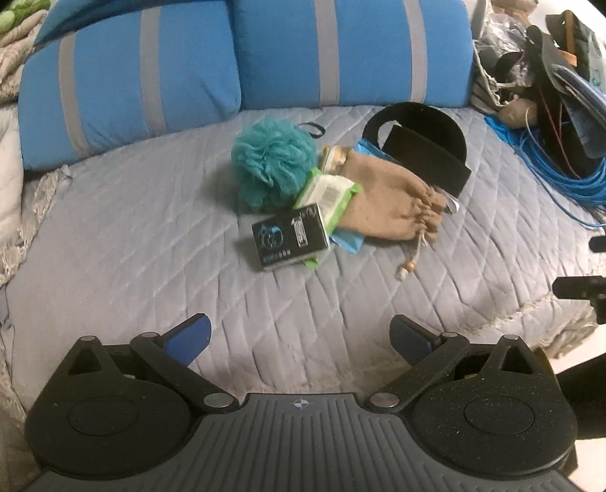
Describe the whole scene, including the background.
A black gripper with two separated fingers faces a couch or bed covered in a quilted grey spread, with a small pile of items in the middle, including a teal mesh pouf, a tan drawstring pouch and a small black box. Blue cushions with grey stripes line the back. On the right are a coil of blue cable and a heap of assorted belongings.

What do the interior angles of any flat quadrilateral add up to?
360 degrees

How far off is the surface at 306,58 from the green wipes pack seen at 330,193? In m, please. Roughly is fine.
0.40

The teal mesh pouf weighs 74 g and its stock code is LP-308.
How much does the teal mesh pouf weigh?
The teal mesh pouf weighs 74 g.

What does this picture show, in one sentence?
A robot gripper is in front of a small cluster of household items lying on a quilted grey cover with blue striped cushions behind them.

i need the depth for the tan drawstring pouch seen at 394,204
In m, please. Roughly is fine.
0.31

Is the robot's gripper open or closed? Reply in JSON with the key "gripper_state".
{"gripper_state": "open"}

